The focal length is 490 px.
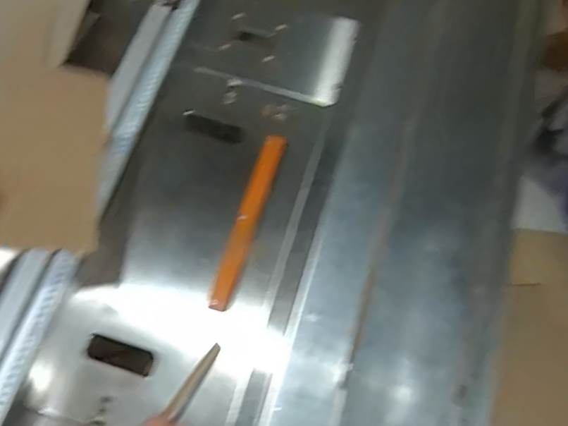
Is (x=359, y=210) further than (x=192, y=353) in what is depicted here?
Yes

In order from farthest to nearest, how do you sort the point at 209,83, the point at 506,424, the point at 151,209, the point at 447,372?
1. the point at 506,424
2. the point at 209,83
3. the point at 151,209
4. the point at 447,372

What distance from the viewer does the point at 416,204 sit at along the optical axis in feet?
2.21

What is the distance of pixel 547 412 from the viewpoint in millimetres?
1350

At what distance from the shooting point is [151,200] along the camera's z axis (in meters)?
0.66

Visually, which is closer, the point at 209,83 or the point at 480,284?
the point at 480,284

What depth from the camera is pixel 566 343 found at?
138.5cm

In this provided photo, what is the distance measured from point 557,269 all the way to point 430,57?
92.3 centimetres

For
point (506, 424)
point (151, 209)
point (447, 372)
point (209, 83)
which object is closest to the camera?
point (447, 372)

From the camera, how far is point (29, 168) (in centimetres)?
50.4

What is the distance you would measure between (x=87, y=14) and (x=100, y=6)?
0.079 ft

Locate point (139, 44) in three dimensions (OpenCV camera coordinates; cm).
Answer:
(-20.5, -23.9, 70.2)

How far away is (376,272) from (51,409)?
42.4 centimetres

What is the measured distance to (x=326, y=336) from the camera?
61.1 centimetres

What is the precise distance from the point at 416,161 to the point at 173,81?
1.230 ft

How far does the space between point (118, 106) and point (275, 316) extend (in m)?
0.35

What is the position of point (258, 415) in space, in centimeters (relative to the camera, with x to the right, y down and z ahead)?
(-2.9, 23.5, 57.5)

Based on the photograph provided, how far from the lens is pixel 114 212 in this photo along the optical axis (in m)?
0.66

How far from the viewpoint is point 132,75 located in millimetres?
683

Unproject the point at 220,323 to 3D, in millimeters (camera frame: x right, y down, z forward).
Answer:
(-79, 136, 608)

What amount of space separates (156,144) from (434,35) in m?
0.47

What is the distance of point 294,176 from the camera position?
680 mm

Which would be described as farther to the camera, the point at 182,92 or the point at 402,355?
the point at 182,92
